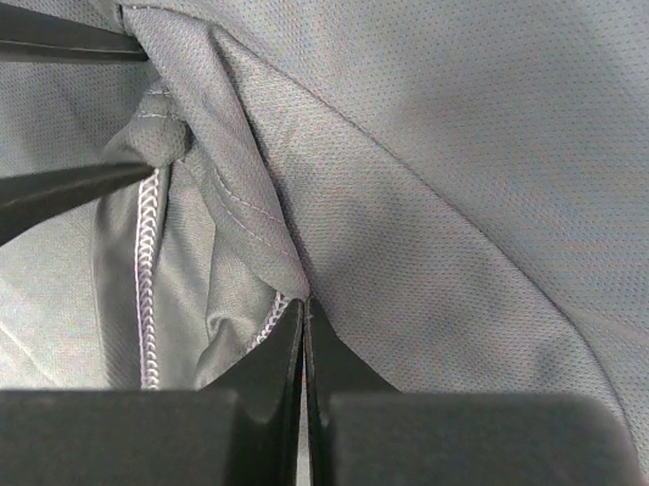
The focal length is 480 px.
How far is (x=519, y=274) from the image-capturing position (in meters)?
0.126

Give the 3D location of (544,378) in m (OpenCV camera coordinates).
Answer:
(0.060, 0.037, 0.131)

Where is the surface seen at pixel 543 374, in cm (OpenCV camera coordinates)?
(5.9, 3.6, 13.0)

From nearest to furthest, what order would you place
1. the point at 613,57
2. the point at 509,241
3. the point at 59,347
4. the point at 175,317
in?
the point at 613,57 < the point at 509,241 < the point at 175,317 < the point at 59,347

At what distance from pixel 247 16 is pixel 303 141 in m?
0.034

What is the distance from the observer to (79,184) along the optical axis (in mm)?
115

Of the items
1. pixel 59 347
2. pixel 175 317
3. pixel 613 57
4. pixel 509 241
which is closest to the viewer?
pixel 613 57

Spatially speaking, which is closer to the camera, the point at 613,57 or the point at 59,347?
the point at 613,57

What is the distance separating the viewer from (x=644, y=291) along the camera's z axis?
0.378 ft

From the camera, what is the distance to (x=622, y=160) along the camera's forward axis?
0.358 ft

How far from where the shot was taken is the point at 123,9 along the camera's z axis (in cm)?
11.8

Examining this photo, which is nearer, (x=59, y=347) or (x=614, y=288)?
(x=614, y=288)

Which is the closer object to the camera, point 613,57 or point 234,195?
point 613,57

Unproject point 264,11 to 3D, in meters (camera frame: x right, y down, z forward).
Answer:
(-0.015, -0.058, 0.120)

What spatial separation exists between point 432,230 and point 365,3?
0.192 ft

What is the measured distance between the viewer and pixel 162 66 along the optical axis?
120 millimetres

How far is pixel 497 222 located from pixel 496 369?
4.3 cm

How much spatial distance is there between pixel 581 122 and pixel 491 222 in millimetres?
30

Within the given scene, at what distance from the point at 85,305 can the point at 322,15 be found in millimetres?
139

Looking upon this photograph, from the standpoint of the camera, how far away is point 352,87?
4.79 inches

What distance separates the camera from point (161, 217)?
0.151 metres

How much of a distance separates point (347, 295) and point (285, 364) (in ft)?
0.180

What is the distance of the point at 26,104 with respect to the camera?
0.157 metres
